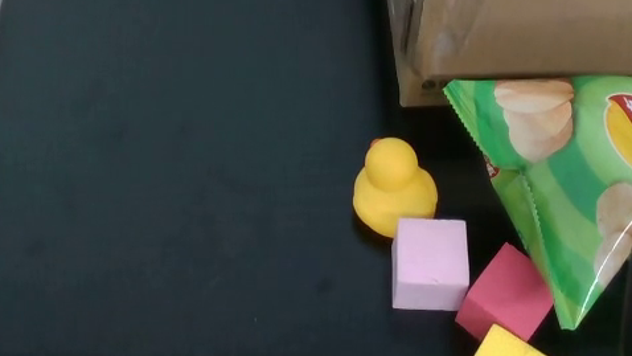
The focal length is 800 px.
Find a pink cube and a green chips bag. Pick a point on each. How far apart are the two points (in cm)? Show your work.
Pink cube: pixel (429, 246), depth ~ 41.1 cm
Green chips bag: pixel (604, 160), depth ~ 38.4 cm
Gap in the image plane ~ 9.5 cm
Depth gap = 41.1 - 38.4 = 2.7 cm
Total distance = sqrt(gap in the image plane**2 + depth gap**2) = sqrt(9.5**2 + 2.7**2) = 9.9 cm
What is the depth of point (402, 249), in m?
0.409
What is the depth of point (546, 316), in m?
0.427
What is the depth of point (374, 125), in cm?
49.2
